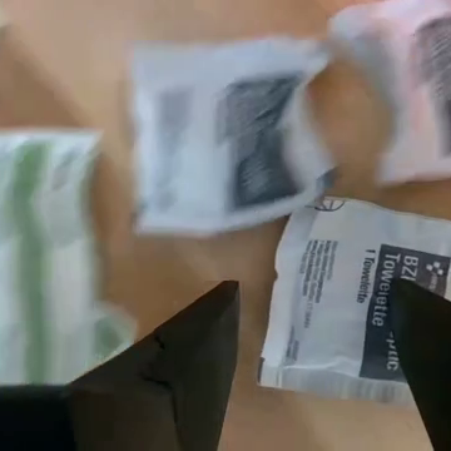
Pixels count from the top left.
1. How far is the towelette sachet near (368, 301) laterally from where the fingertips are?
1.1 centimeters to the right to line up with the towelette sachet near (368, 301).
